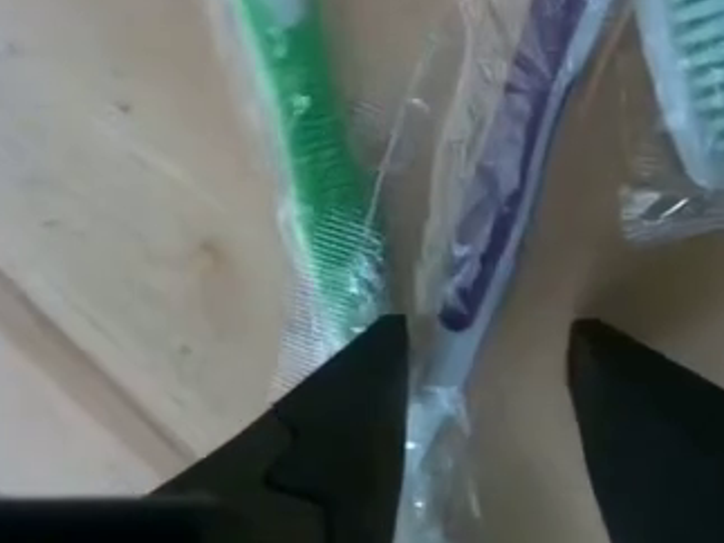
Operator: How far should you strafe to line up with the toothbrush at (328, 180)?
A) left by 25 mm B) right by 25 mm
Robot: A)
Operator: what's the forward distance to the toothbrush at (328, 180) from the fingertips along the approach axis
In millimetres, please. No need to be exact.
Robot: 5 mm
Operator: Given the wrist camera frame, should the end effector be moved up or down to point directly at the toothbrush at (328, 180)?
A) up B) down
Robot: A)
